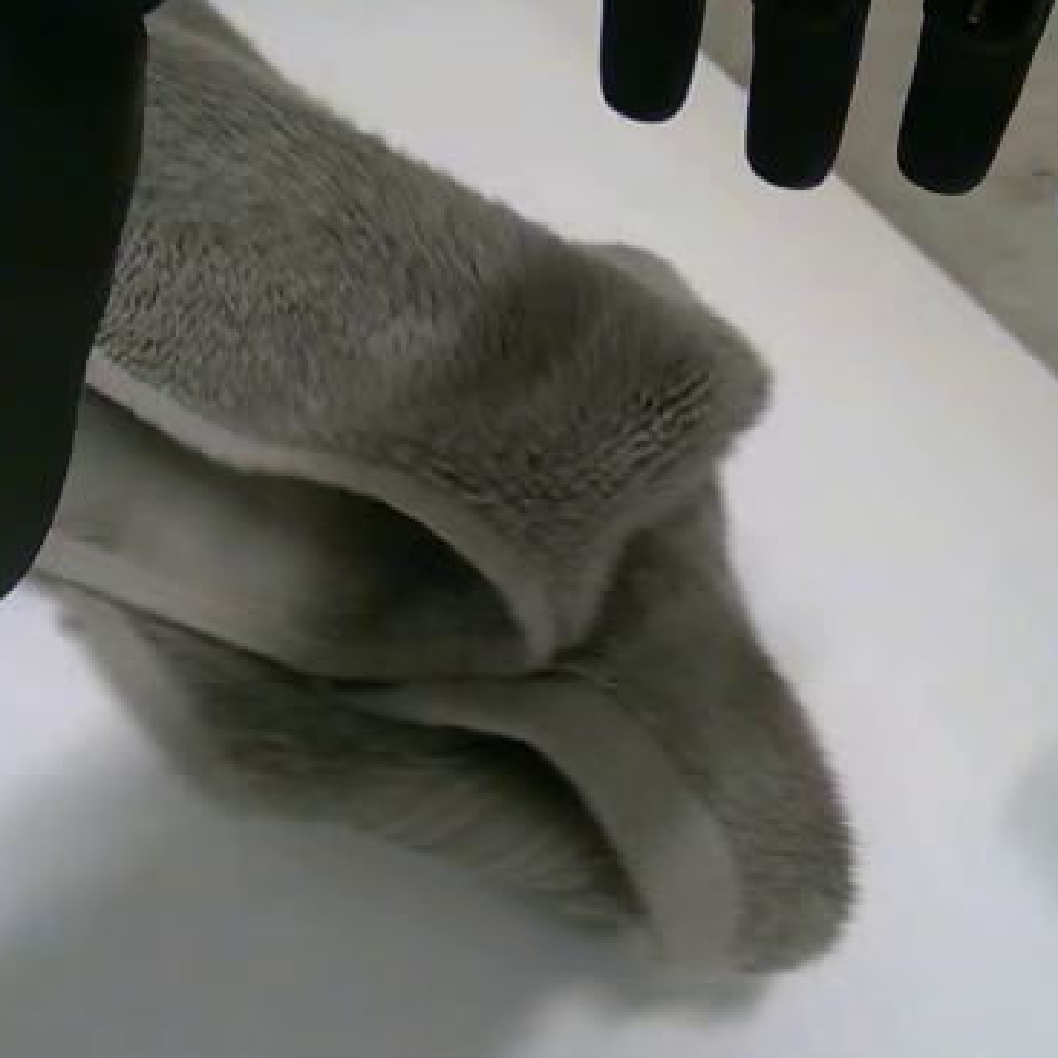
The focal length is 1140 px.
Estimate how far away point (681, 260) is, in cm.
47.7
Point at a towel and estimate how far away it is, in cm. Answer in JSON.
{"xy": [390, 537], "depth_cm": 23.5}
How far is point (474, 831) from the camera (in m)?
0.207
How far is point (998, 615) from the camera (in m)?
0.418
